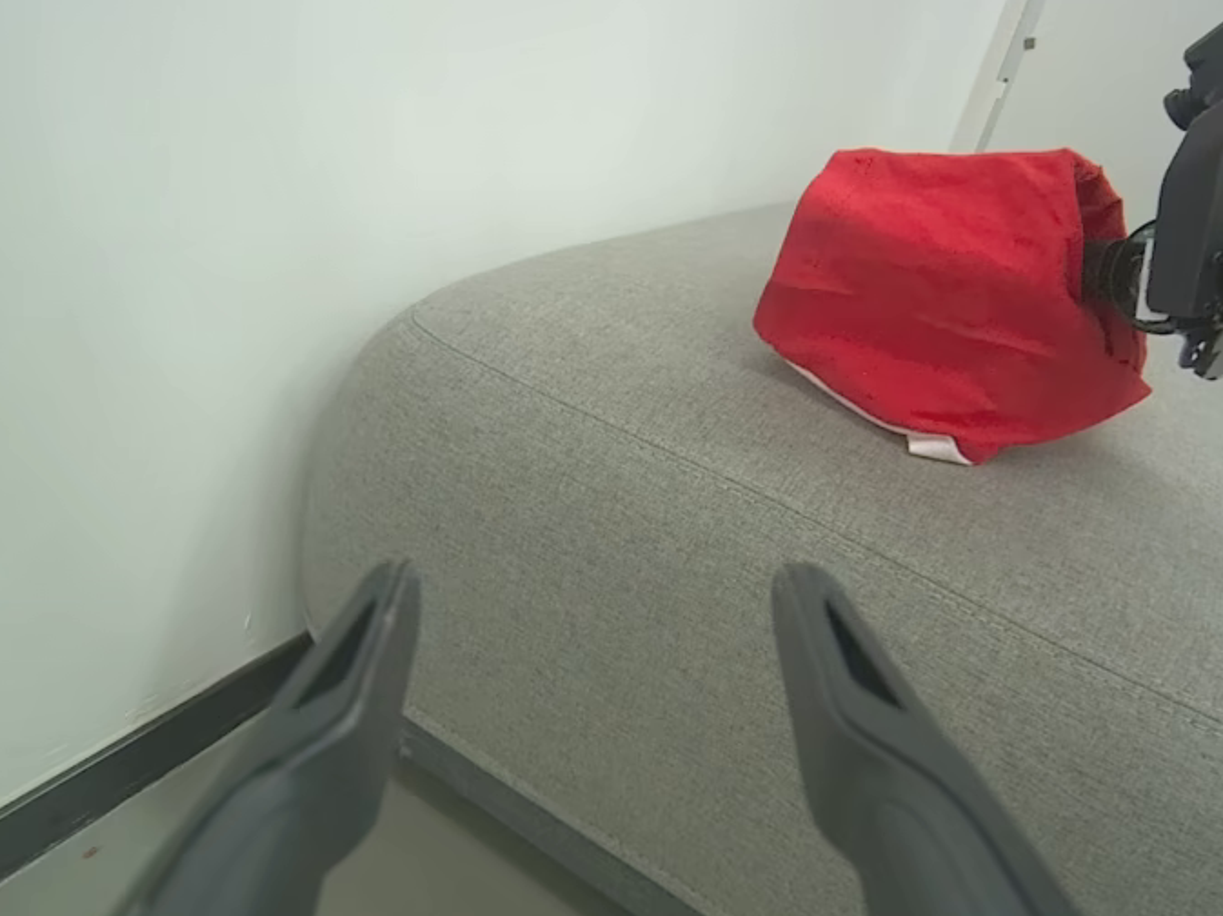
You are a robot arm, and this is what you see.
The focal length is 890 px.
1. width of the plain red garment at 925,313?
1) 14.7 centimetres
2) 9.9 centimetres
1
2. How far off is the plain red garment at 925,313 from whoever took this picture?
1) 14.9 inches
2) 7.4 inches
1
